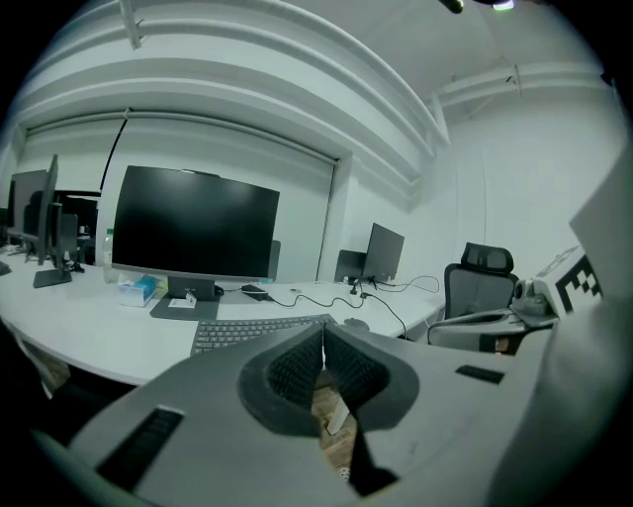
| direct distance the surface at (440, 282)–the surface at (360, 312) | 49 in. |
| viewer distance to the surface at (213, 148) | 29 in. |
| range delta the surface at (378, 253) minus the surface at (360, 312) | 16 in. |
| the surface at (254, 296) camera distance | 24 in. |
